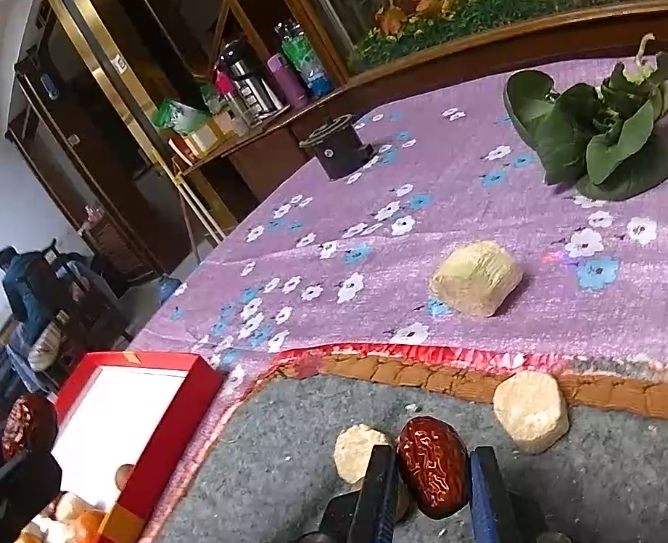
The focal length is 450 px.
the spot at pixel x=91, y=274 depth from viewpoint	132.3 in
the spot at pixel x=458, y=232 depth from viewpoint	11.7 in
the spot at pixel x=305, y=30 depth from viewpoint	54.4 in
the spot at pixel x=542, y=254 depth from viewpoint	9.2 in
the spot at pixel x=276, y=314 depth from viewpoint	13.8 in
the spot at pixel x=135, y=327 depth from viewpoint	127.8 in
